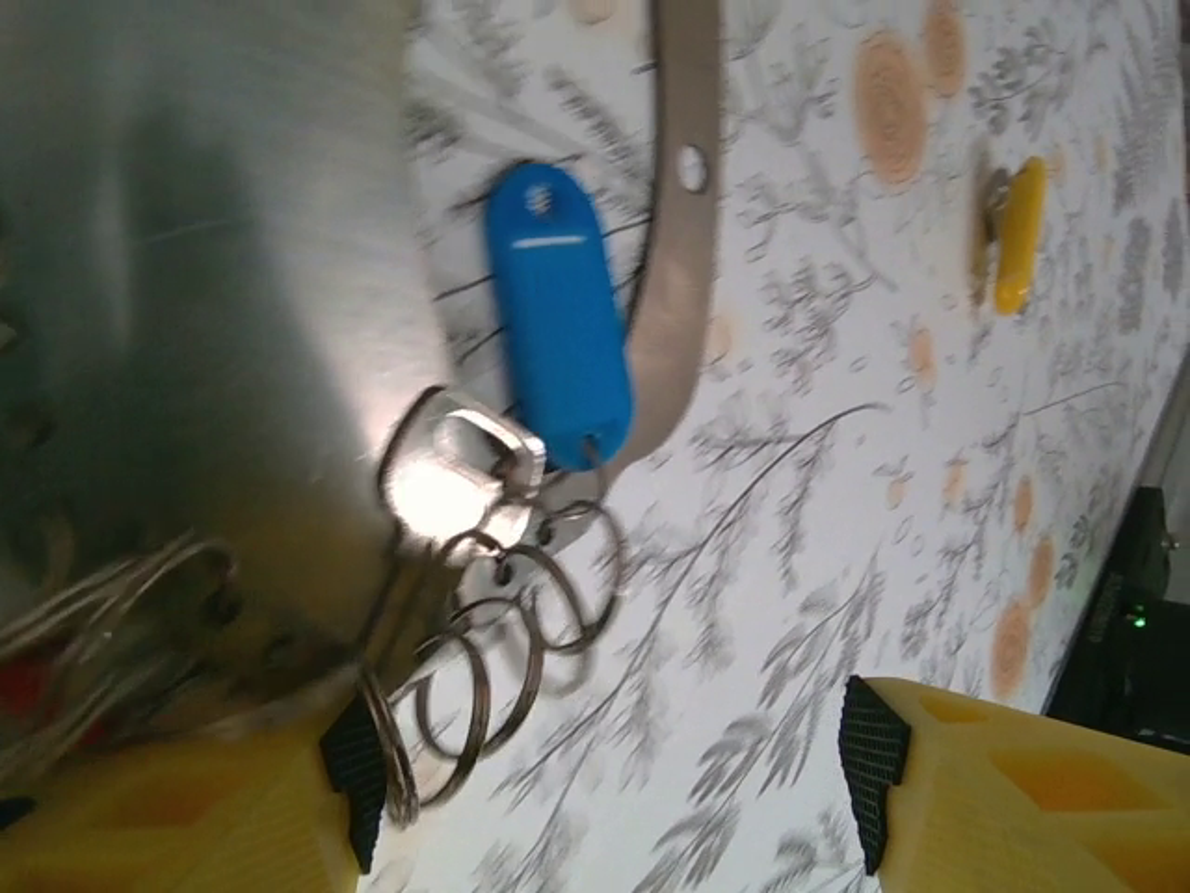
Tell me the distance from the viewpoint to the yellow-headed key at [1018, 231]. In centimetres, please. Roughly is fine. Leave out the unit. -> 22
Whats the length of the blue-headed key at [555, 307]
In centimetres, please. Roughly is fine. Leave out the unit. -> 5
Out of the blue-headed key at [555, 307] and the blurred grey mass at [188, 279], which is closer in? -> blurred grey mass
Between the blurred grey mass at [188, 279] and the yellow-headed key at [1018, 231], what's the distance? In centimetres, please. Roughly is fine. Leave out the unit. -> 23
